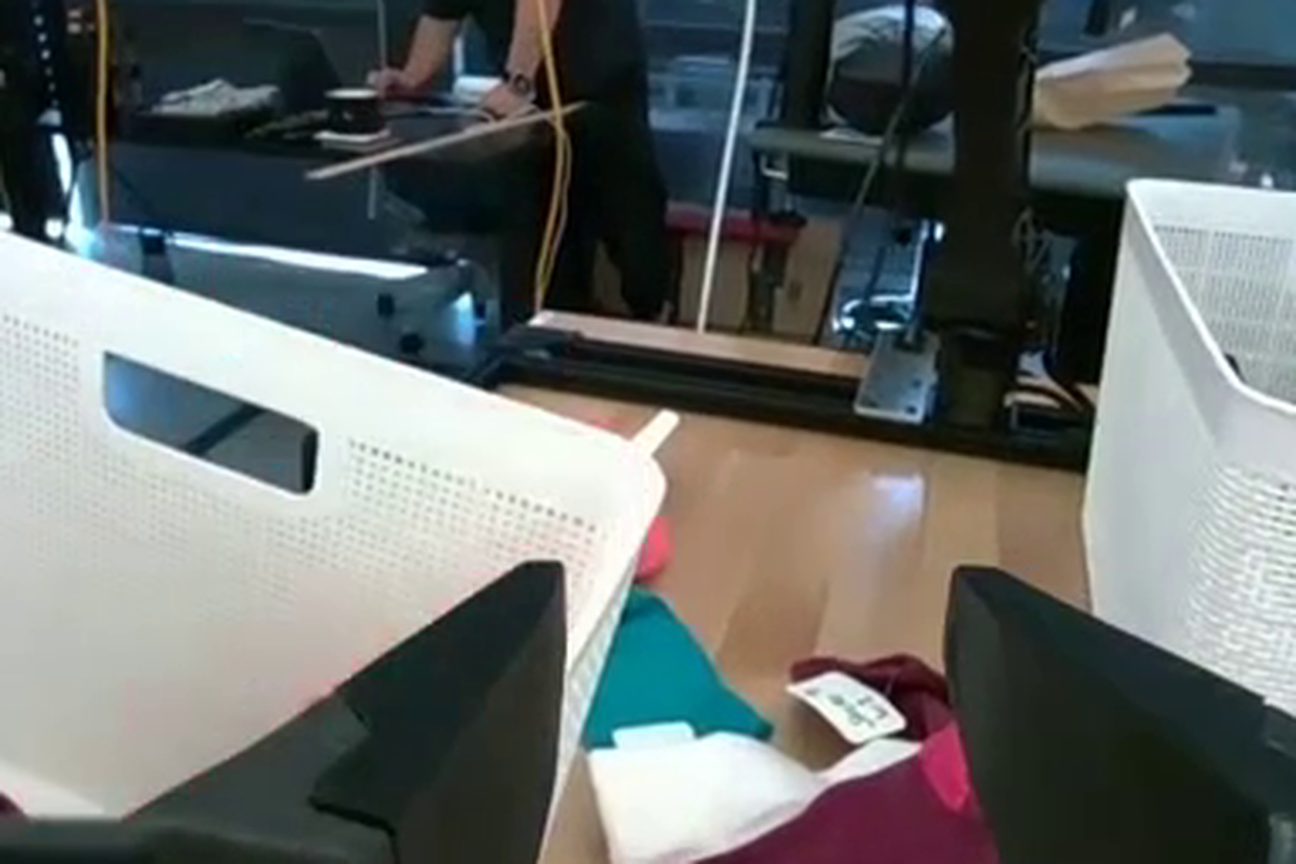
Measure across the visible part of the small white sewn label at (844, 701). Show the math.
Real span: about 4.3 cm
Endpoints: (817, 677), (885, 737)
Span in the image = sqrt((885 - 817)^2 + (737 - 677)^2) = 91 px
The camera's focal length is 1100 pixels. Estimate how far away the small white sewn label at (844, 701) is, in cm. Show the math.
Depth = focal length * real span / span in the image = 1100 * 4.3 / 91 = 52.0 cm
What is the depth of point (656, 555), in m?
0.64
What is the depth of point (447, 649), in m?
0.08
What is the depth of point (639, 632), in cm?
56.9
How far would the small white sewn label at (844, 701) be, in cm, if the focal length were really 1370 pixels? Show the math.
Depth = focal length * real span / span in the image = 1370 * 4.3 / 91 = 64.7 cm
